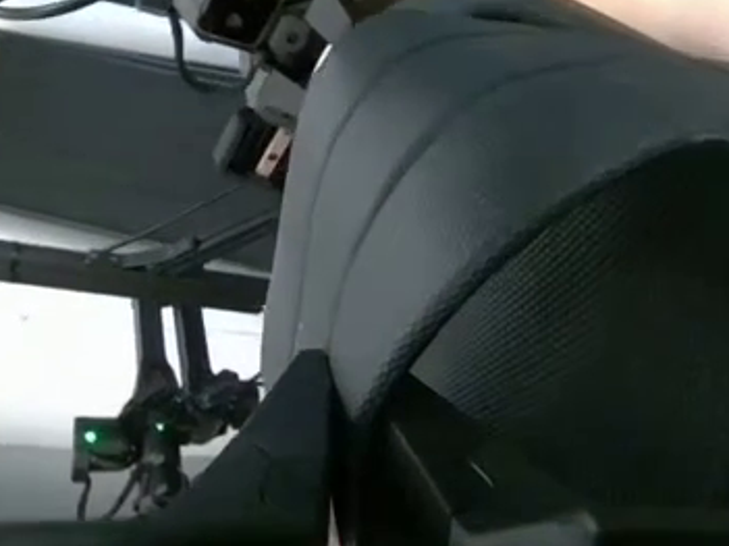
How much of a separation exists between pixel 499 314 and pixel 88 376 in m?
3.370

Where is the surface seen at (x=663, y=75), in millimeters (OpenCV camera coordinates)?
(39, -26, 93)

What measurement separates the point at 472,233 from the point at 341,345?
0.026 meters

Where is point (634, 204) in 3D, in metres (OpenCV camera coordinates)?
(0.050, -0.013, 0.132)

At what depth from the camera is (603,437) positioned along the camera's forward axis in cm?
13.8

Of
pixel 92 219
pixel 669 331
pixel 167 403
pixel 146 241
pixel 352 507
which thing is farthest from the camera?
pixel 92 219

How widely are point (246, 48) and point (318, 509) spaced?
339 mm

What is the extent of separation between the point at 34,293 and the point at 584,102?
3.166 metres

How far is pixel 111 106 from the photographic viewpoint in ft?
10.148

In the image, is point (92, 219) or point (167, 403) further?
point (92, 219)

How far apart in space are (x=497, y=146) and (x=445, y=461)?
0.039 meters

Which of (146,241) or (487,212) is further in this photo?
(146,241)

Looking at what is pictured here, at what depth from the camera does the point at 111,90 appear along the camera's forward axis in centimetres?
310.6

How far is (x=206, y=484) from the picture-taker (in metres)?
0.063

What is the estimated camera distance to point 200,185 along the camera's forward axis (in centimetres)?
316.7

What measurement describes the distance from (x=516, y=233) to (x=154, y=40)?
3605 millimetres

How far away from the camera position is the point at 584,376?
139mm

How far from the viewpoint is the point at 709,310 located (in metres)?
0.134

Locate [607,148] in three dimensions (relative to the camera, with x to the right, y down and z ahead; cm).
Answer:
(2.7, -1.4, 7.9)

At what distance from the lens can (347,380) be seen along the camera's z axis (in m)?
0.090

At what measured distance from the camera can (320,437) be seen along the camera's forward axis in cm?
7.4

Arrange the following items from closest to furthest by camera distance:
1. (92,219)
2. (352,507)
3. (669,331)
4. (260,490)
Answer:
(260,490) < (352,507) < (669,331) < (92,219)

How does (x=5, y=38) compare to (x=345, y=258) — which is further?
(x=5, y=38)
